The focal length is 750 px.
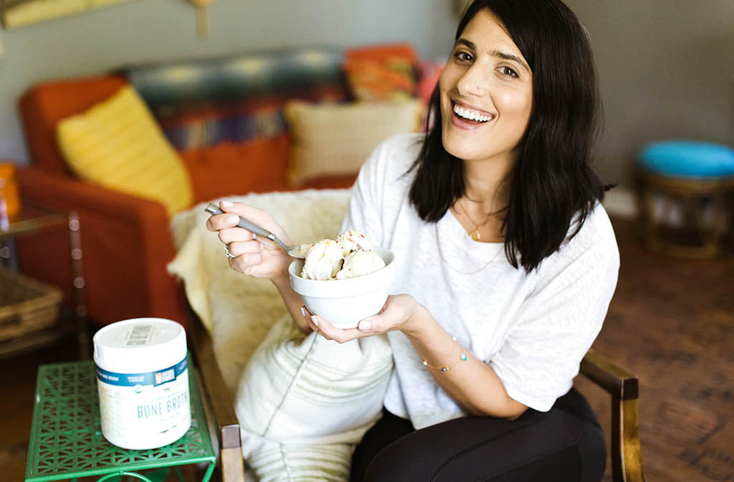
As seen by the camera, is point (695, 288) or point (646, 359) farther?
point (695, 288)

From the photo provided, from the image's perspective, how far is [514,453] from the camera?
4.03ft

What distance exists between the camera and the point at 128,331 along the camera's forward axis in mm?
1087

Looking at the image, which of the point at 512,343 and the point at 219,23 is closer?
the point at 512,343

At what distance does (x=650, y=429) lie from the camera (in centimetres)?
225

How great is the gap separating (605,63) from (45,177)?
10.0ft

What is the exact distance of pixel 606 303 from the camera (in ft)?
4.24

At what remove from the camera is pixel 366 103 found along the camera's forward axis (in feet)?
11.6

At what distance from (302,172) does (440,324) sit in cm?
197

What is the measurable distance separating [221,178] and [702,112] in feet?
8.22

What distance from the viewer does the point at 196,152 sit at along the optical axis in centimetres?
310

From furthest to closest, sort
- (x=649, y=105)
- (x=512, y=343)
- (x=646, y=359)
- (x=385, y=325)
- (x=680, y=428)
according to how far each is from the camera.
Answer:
(x=649, y=105) > (x=646, y=359) > (x=680, y=428) > (x=512, y=343) > (x=385, y=325)

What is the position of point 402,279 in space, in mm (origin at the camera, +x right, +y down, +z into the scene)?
(68, 74, 1441)

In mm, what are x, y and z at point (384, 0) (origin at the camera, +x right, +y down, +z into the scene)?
(98, -1348, 4223)

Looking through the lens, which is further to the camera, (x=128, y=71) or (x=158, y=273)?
(x=128, y=71)

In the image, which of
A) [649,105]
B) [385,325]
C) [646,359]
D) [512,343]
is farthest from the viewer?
[649,105]

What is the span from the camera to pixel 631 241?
153 inches

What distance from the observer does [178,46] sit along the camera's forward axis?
3.31 meters

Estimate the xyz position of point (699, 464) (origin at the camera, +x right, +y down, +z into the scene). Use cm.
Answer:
(92, 62, 208)

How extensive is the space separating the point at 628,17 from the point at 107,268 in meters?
3.07

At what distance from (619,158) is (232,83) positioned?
2299 mm

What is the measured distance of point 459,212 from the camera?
1.45m

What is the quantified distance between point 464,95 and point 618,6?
3227 millimetres
